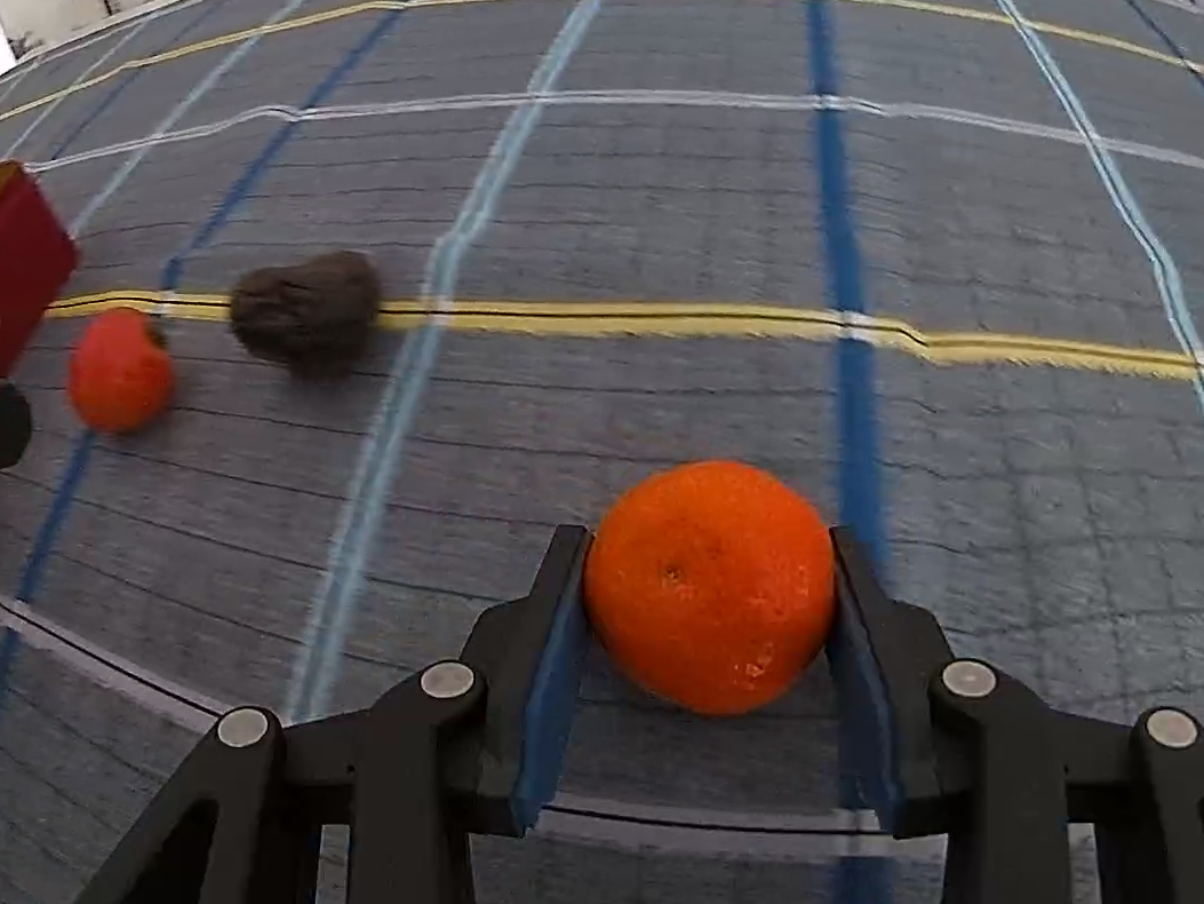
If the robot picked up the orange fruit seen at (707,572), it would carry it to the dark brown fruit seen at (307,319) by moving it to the left in the frame.
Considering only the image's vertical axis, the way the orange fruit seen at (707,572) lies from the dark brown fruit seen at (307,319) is down.
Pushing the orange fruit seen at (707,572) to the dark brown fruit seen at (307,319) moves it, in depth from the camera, farther
